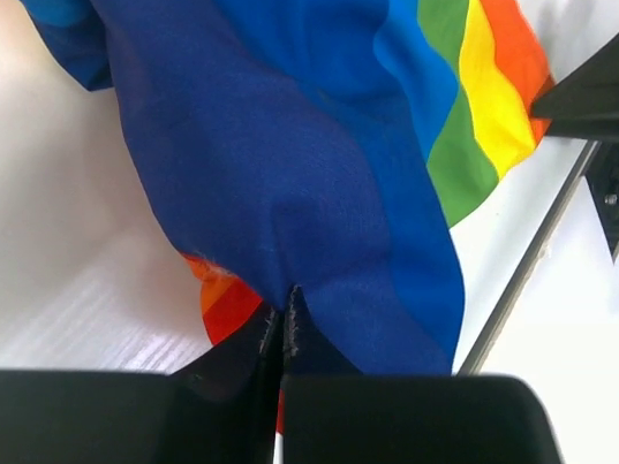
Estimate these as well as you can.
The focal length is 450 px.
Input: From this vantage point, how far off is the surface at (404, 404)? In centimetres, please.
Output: The surface at (404, 404) sits about 3.3 cm away.
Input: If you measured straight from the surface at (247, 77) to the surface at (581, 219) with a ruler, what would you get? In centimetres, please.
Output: I get 42.9 cm.
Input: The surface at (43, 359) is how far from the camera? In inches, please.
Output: I'd estimate 7.2 in.
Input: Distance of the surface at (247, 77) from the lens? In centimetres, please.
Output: Close to 14.0 cm.
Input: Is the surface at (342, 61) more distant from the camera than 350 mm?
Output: nope
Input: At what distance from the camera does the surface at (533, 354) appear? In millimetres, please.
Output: Maybe 410 mm.
